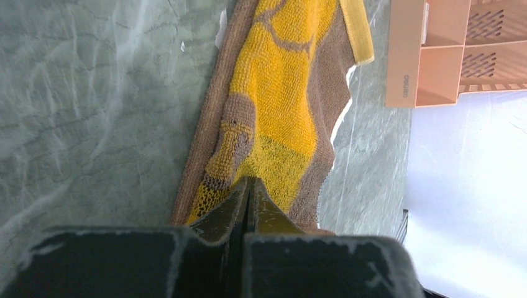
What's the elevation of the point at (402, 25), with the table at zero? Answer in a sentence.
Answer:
Its height is 1.7cm.
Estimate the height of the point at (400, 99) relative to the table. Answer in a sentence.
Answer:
Its height is 2.1cm.
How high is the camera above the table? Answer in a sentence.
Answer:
It's 10.4cm up.
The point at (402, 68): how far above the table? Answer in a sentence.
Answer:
It's 2.1cm up.
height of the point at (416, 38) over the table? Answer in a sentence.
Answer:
Its height is 3.6cm.
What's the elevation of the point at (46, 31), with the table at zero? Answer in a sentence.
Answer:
It's 0.0cm up.
